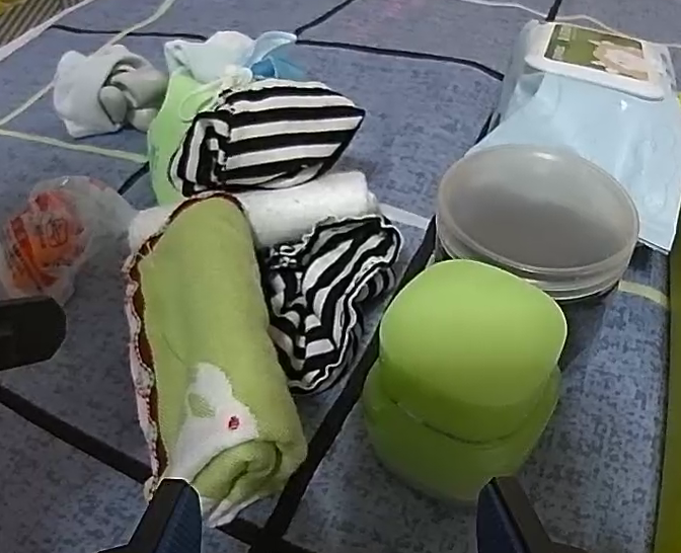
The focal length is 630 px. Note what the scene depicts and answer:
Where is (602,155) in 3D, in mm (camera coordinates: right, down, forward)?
(106, -51, 236)

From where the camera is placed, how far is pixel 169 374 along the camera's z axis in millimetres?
190

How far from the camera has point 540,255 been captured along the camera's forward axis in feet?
0.61

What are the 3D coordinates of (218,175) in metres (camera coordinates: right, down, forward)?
(-0.047, -0.039, 0.236)

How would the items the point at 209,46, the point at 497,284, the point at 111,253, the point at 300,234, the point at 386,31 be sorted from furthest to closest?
1. the point at 386,31
2. the point at 209,46
3. the point at 111,253
4. the point at 300,234
5. the point at 497,284

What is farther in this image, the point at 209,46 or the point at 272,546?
the point at 209,46

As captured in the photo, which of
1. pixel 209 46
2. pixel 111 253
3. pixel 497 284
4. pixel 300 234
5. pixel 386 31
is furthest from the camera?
pixel 386 31

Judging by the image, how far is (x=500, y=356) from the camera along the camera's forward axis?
0.16 meters

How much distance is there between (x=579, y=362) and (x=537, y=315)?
7.2cm

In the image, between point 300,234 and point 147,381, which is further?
point 300,234

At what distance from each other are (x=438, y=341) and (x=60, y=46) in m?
0.48

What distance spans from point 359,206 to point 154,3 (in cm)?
41.9

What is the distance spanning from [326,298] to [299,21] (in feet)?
1.08

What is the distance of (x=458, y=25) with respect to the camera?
0.46 metres

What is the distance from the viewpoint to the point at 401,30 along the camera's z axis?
44.6 centimetres

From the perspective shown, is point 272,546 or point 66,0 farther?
point 66,0

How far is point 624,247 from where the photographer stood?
18.4 cm

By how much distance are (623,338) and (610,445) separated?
50 mm

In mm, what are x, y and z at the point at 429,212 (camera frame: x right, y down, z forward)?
(41, -30, 288)

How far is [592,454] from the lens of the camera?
0.639 feet

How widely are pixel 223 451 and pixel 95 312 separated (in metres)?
0.13

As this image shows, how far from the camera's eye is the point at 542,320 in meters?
0.17

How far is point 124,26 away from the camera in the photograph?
0.50 meters
